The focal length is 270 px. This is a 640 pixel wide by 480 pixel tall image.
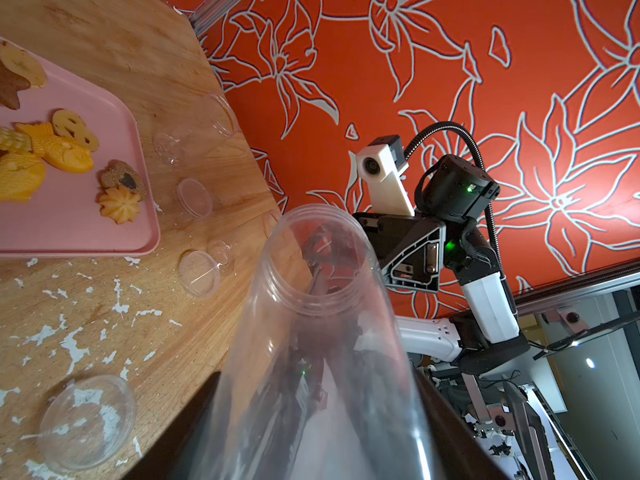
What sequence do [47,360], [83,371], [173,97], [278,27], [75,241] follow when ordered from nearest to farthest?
[47,360] → [83,371] → [75,241] → [173,97] → [278,27]

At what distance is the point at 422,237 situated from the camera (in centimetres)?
27.6

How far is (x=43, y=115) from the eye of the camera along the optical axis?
278mm

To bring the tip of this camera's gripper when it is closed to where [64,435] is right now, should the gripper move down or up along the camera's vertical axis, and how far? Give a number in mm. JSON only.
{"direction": "down", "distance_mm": 99}

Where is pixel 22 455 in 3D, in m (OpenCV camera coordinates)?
(-0.215, 0.145, 0.191)

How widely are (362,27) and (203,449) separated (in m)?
0.810

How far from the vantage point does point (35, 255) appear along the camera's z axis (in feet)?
0.751

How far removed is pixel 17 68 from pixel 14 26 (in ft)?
0.259

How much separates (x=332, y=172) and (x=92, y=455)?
692 millimetres

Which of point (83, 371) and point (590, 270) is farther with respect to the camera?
point (590, 270)

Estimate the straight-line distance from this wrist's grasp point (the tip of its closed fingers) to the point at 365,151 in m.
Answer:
0.260

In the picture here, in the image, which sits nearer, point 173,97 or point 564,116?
point 173,97

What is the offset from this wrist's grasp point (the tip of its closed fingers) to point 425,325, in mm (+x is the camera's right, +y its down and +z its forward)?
(189, 93, 391)

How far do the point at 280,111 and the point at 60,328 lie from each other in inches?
26.77

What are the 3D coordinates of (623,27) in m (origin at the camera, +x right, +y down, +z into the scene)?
(0.623, -0.410, 0.556)

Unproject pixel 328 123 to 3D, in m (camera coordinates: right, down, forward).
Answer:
(0.023, -0.303, 0.738)

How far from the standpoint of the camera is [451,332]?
19.02 inches

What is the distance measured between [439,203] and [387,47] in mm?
510

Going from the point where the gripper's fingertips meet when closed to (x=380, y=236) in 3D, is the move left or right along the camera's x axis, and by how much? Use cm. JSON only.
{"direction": "right", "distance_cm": 7.6}

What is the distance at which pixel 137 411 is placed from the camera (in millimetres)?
265

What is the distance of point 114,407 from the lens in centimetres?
24.8

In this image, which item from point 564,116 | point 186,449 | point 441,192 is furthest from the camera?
point 564,116

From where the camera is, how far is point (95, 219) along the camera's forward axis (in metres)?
0.290

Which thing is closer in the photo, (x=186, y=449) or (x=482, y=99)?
(x=186, y=449)

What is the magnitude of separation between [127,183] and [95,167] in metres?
0.035

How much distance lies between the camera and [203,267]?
41.2 centimetres

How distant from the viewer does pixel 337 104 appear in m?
0.719
